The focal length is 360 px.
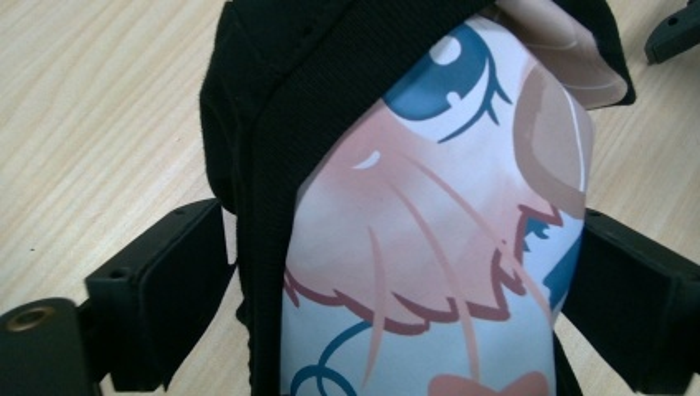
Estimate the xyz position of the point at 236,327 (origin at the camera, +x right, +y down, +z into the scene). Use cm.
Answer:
(-4.3, 5.0, 13.7)

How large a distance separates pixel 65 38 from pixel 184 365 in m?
0.169

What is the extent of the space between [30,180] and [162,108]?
0.213 ft

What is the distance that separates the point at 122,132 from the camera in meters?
0.162

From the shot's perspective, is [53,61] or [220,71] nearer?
[220,71]

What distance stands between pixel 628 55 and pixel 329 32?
0.171 metres

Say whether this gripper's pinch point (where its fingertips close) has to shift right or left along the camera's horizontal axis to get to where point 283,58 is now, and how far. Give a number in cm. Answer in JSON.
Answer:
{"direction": "left", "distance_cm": 2.3}

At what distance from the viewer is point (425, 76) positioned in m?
0.062

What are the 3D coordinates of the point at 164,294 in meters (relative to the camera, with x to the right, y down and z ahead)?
(-0.035, 0.018, 0.068)

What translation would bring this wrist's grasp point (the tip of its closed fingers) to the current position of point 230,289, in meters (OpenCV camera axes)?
(-0.057, 0.029, 0.027)

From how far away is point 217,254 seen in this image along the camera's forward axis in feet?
0.297

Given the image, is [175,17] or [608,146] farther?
[175,17]

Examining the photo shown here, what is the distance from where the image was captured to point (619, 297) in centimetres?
6.9

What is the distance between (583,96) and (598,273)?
0.119ft

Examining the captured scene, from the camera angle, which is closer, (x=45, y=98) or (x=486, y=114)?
(x=486, y=114)

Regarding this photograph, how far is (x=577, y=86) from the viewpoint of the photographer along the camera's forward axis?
2.64 inches

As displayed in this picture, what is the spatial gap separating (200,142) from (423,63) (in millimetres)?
125

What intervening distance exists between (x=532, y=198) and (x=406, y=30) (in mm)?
36

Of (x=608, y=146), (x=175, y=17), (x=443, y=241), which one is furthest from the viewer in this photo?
(x=175, y=17)

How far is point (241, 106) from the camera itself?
0.060 meters

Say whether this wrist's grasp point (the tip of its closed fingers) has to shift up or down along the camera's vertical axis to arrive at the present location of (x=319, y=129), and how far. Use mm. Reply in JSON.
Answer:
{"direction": "up", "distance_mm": 17}

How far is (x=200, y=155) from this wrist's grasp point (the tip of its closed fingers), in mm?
92

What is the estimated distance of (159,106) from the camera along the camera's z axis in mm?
165

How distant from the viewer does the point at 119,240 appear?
148mm

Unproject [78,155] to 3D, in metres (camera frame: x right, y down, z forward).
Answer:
(-0.121, -0.019, 0.159)

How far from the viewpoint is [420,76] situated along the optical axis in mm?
62

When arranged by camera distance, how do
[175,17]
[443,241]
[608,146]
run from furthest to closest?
[175,17]
[608,146]
[443,241]
